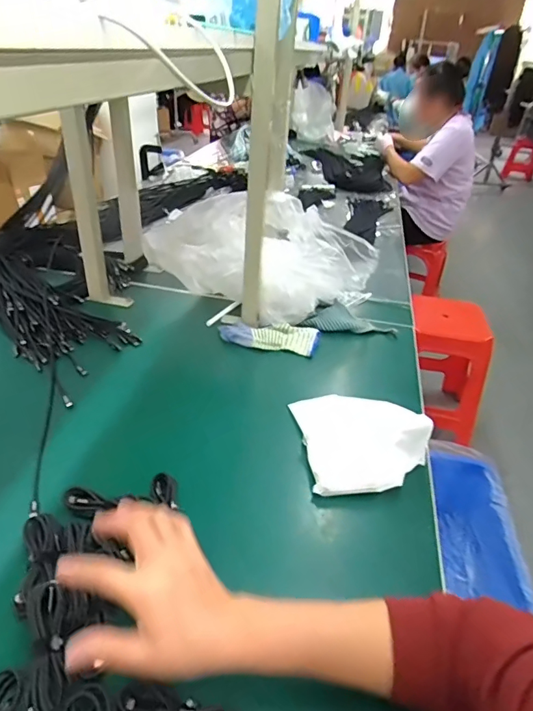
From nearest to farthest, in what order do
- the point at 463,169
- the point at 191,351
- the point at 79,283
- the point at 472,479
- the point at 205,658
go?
the point at 205,658 < the point at 191,351 < the point at 79,283 < the point at 472,479 < the point at 463,169

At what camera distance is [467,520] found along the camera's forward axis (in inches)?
54.83

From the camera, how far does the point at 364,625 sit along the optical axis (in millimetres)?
367

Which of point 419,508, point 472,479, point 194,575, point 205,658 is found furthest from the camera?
point 472,479

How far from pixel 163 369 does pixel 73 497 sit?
0.30m

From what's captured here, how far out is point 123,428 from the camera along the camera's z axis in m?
0.69

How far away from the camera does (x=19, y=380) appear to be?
740 mm

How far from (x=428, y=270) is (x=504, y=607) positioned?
234.3 centimetres

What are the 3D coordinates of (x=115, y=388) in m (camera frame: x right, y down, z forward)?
(-0.247, 0.054, 0.744)

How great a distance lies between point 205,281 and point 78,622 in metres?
0.62

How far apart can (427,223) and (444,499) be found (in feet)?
4.42

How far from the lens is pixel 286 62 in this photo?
2.624 ft

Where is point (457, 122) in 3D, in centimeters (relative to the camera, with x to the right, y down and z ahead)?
(81.3, -99.0, 193.1)

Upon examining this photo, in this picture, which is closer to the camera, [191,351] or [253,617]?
[253,617]

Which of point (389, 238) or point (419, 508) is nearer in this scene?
point (419, 508)

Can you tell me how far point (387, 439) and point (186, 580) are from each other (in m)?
0.34

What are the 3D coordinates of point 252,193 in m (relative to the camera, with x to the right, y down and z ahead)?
(-0.024, -0.275, 0.771)

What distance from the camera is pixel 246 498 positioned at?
2.069ft

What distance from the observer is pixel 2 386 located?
72.8 centimetres

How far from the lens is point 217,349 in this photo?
84.5 cm

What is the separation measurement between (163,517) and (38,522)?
0.654ft

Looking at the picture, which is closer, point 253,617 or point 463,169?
point 253,617

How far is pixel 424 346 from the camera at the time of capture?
5.794 ft
